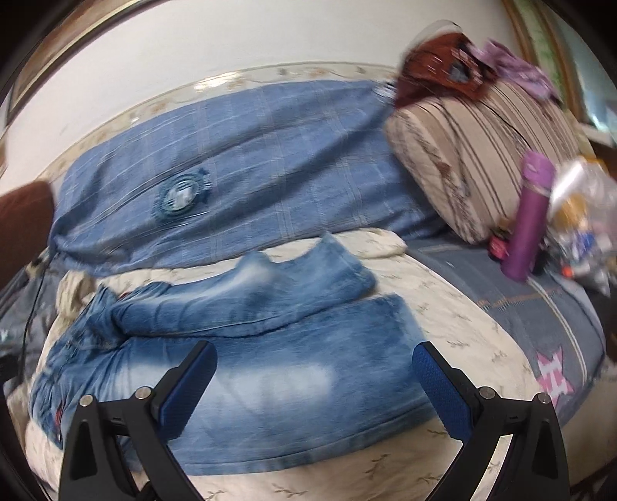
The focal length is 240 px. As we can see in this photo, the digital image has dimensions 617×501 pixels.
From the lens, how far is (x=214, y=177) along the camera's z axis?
0.465 meters

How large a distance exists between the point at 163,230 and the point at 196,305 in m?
0.286

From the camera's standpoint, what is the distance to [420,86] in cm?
35.5

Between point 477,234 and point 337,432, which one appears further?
point 477,234

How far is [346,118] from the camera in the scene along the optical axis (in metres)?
0.475

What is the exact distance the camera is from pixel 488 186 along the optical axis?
13.41 inches

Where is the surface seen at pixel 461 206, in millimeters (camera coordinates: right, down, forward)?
(277, -122, 368)

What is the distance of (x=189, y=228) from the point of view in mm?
451

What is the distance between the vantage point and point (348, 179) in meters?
0.495

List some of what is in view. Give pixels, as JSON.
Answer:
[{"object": "purple bottle", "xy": [530, 216]}]

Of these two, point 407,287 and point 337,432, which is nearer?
point 337,432

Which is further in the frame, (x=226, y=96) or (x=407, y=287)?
(x=226, y=96)

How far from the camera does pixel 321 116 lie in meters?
0.474

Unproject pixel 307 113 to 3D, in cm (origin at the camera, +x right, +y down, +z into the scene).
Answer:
(-1.1, -37.5, 46.9)

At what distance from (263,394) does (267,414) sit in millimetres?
22

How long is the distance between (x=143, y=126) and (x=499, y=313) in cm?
86.0

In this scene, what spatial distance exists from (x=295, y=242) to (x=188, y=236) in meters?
0.234

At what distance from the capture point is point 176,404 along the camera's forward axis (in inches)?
2.56
